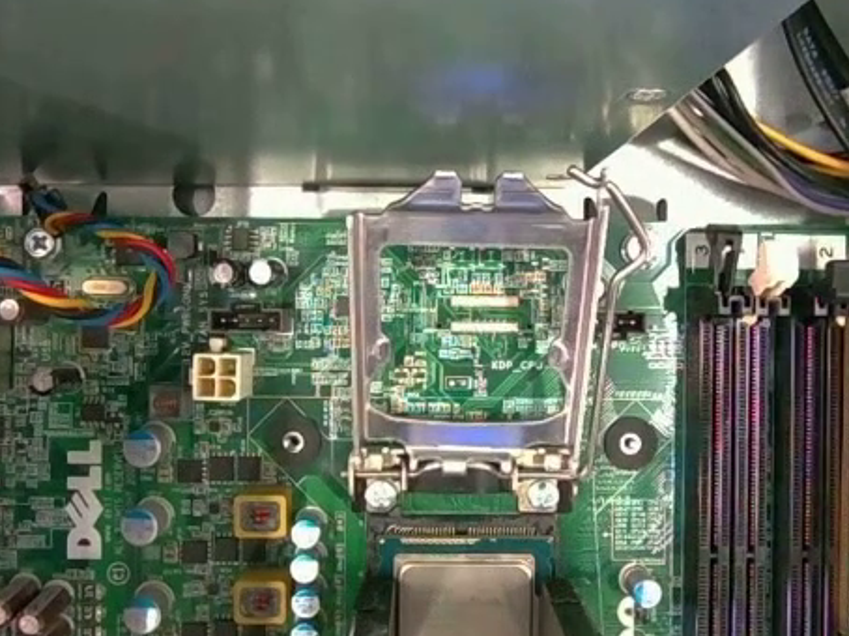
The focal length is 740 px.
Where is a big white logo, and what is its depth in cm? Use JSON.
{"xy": [83, 509], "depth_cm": 16.5}
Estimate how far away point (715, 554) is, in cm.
16.3
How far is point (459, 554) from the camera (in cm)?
15.2
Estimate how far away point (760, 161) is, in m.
0.16
